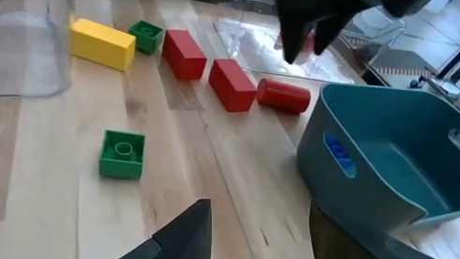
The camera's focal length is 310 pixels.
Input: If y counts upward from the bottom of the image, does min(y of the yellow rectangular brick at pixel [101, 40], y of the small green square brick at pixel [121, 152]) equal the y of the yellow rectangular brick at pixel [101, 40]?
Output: no
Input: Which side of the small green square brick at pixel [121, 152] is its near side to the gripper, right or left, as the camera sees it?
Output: right
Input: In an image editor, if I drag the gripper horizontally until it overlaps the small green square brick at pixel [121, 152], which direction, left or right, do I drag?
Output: left
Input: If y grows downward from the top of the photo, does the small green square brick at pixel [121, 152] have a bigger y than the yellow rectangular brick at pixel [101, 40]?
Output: yes
